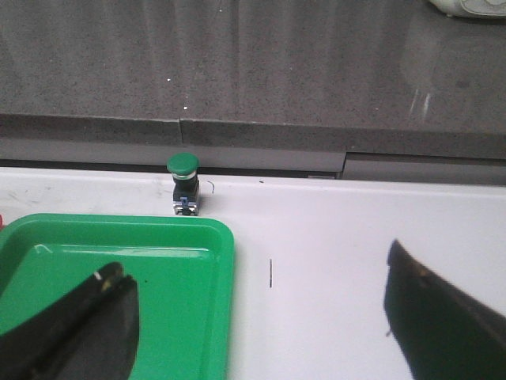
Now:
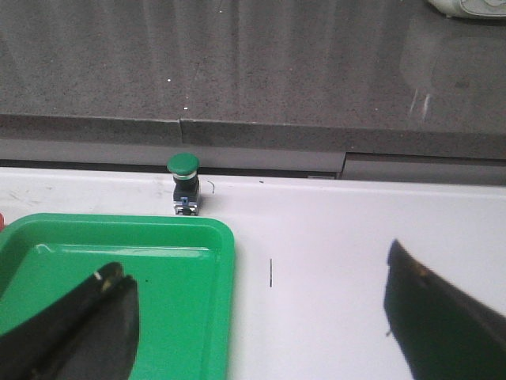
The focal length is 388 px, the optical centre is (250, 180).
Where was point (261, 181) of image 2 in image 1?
[261, 181]
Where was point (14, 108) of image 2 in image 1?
[13, 107]
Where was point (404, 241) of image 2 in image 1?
[404, 241]
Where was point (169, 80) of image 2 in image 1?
[169, 80]
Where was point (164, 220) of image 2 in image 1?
[163, 220]
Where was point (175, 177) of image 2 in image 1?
[175, 177]
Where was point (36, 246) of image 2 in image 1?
[35, 246]
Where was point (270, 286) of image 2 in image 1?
[270, 287]
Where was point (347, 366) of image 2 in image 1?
[347, 367]
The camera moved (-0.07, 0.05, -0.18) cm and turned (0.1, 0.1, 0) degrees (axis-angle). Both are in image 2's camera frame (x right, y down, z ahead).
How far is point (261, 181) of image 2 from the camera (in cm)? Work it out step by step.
In image 1: (261, 181)
Lens distortion: small
With the camera's turn undone = (261, 181) rotated by (-0.1, -0.1, 0) degrees = (260, 182)
Shift in x = 260 − 261 = -1 px, too small to triangulate
Depth ≈ 56.4 cm
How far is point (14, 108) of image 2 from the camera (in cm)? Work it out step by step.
In image 1: (13, 107)
Lens distortion: small
With the camera's turn undone = (13, 107) rotated by (-0.1, -0.1, 0) degrees = (12, 108)
Shift in x = 12 − 14 = -2 px, too small to triangulate
Depth ≈ 51.9 cm
